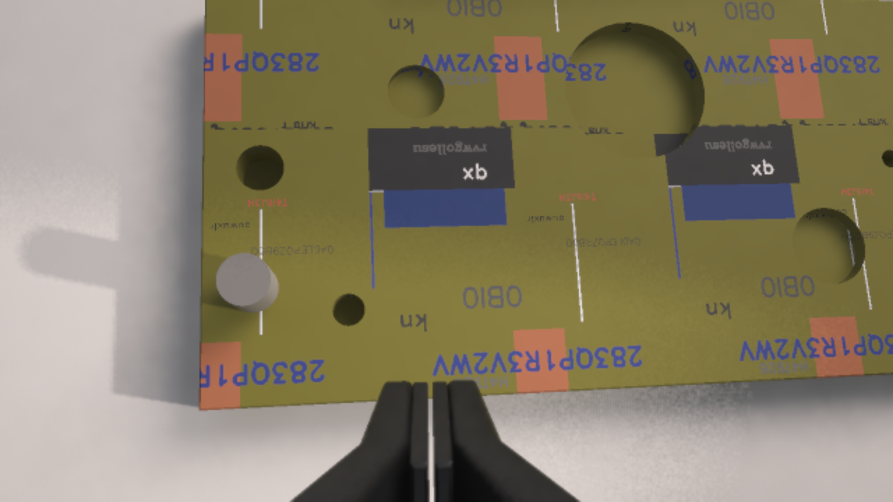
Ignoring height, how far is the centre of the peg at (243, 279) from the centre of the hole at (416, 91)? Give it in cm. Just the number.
7
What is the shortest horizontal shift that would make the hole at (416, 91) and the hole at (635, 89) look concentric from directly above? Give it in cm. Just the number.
6
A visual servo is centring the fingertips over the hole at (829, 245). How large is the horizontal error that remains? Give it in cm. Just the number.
13
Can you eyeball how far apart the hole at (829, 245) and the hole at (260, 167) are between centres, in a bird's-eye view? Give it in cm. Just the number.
16
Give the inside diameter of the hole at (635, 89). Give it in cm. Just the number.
4
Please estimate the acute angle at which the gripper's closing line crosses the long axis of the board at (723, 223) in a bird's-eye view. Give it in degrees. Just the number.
2
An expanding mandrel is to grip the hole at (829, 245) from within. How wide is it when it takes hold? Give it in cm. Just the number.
2
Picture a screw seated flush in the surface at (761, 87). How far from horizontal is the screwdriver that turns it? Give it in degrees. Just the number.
90
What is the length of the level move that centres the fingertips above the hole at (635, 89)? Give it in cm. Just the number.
11
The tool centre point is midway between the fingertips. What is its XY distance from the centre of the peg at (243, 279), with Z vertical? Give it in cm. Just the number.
5
